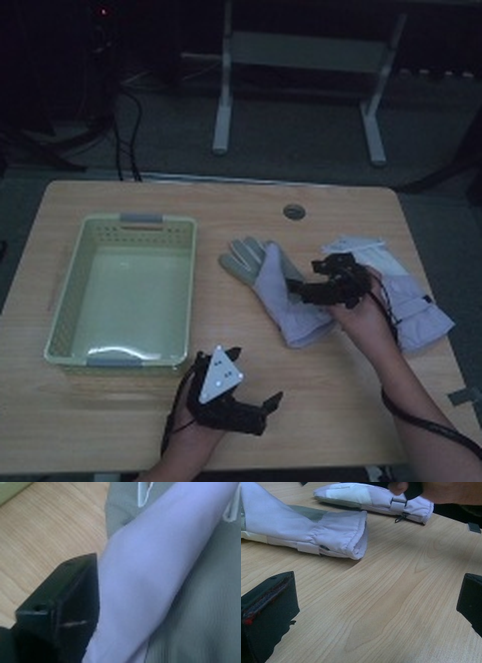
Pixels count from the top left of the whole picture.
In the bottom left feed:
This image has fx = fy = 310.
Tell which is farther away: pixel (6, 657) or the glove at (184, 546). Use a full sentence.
In terms of distance to the camera, between pixel (6, 657) and the glove at (184, 546) the larger belongs to the glove at (184, 546).

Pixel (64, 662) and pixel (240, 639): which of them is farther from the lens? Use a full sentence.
Between pixel (64, 662) and pixel (240, 639), the object deeper in the scene is pixel (240, 639).

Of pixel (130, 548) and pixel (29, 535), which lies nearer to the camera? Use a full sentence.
Of pixel (130, 548) and pixel (29, 535), the shallower in depth is pixel (130, 548).

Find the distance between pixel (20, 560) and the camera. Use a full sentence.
The picture puts pixel (20, 560) at a depth of 22.8 cm.

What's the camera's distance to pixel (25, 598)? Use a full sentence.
In camera coordinates, pixel (25, 598) has a depth of 21.2 cm.

